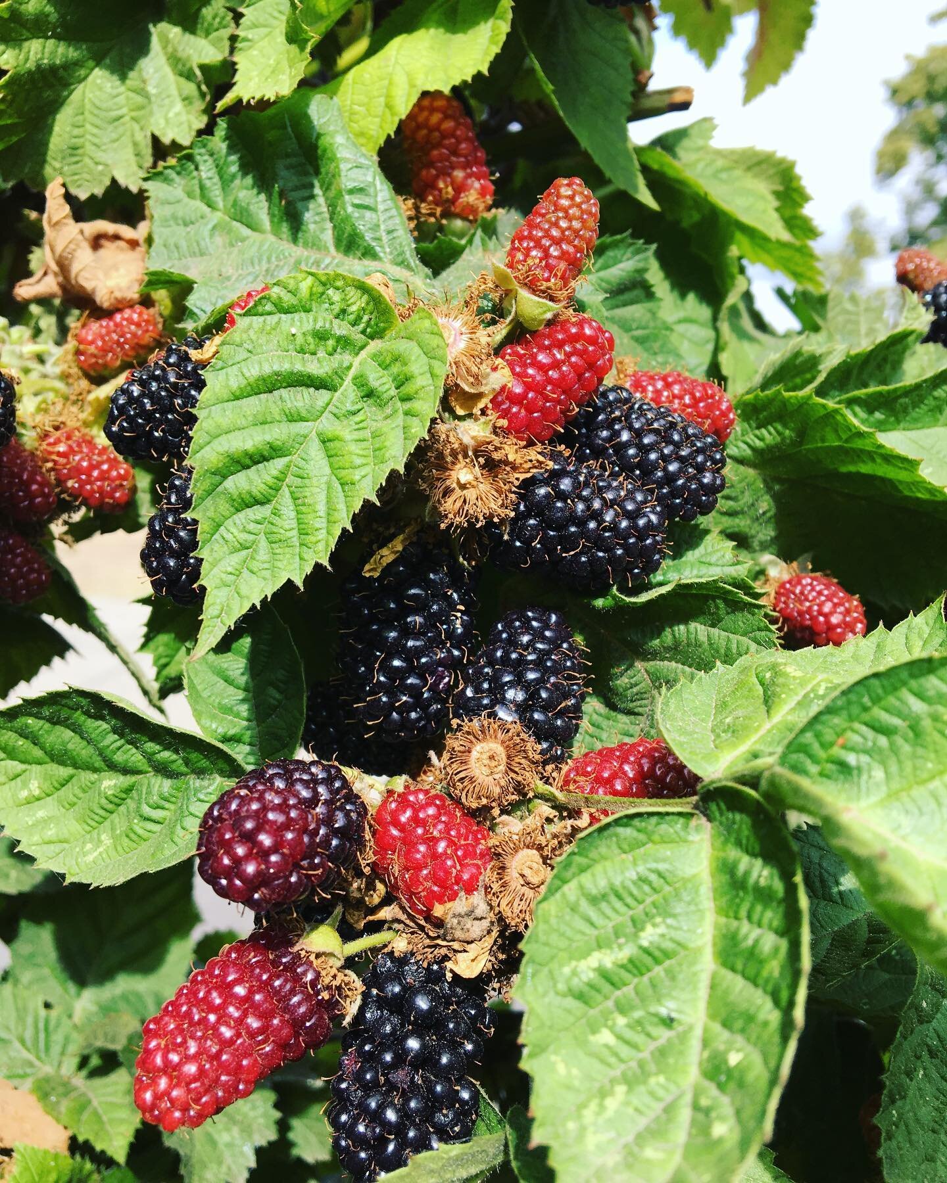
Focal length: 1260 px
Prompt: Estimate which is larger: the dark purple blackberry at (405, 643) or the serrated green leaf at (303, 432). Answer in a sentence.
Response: I think the serrated green leaf.

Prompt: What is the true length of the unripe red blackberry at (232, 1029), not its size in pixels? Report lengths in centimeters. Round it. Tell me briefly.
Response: around 3 cm

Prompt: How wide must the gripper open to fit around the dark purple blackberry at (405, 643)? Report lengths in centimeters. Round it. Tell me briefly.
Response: Maybe 2 cm.

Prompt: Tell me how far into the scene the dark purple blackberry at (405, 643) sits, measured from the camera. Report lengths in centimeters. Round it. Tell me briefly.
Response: 18 cm.

